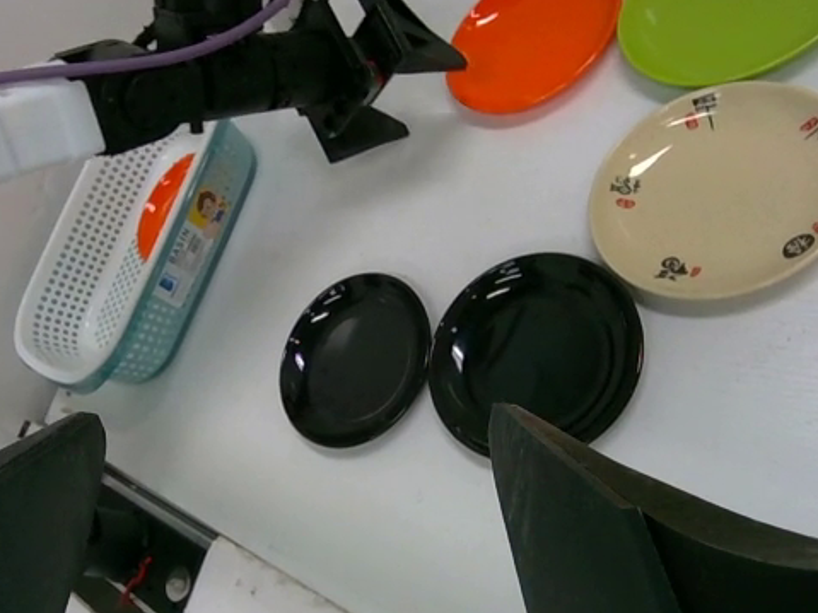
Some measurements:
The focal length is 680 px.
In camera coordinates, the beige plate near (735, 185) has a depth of 41.7 cm.
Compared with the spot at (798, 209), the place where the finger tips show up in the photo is lower.
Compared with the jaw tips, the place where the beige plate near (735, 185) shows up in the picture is higher.
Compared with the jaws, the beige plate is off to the right.
